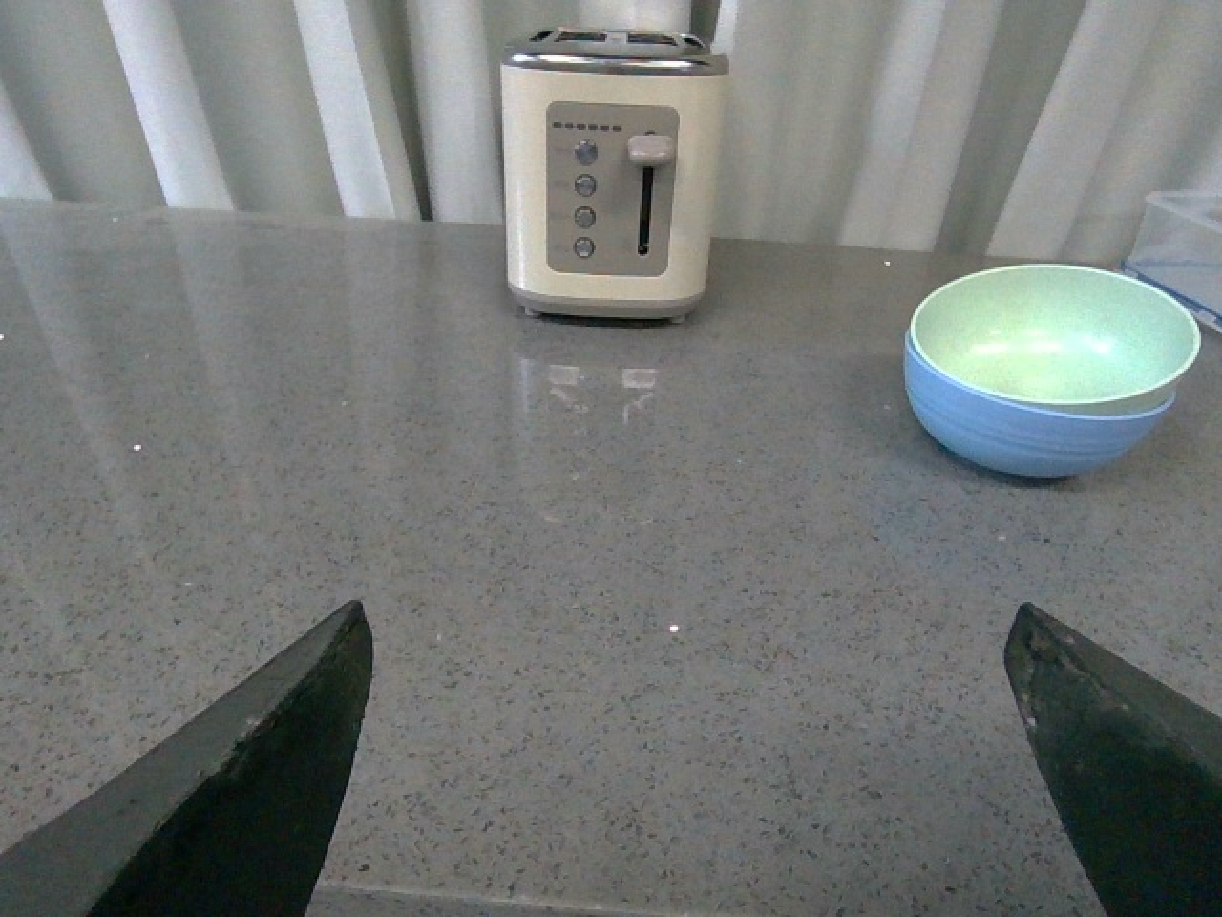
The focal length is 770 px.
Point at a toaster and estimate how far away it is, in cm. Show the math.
Position in the image: (613, 113)
Endpoints: (504, 169), (714, 177)
Size in pixels = sqrt((714 - 504)**2 + (177 - 169)**2) = 210 px
Actual size ~ 14.2 cm
Distance from the camera = focal length * actual size / size in pixels = 770 * 14.2 / 210 = 52.1 cm
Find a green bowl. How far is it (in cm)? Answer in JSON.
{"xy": [1045, 335], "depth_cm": 45.5}
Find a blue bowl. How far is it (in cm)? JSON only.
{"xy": [1012, 438], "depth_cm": 38.1}
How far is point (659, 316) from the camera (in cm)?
56.8
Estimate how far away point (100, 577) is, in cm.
32.6
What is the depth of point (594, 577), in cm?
33.8
